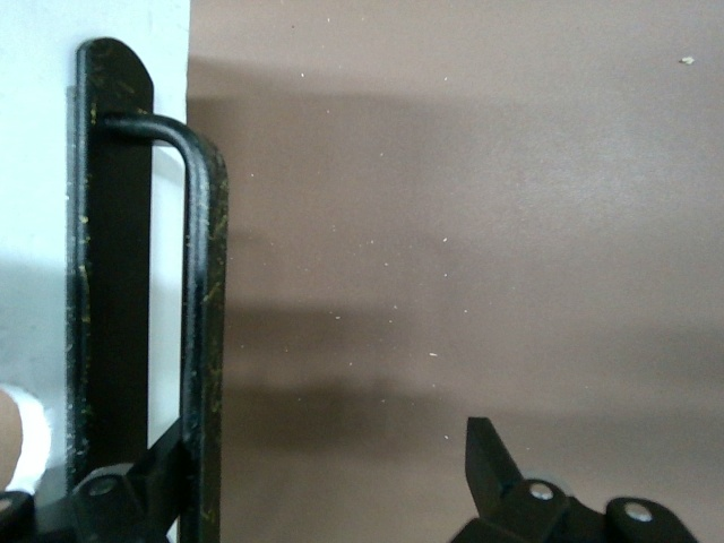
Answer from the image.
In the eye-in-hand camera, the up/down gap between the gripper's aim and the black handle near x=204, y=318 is 2.2 inches up.
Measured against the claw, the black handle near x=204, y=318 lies left.
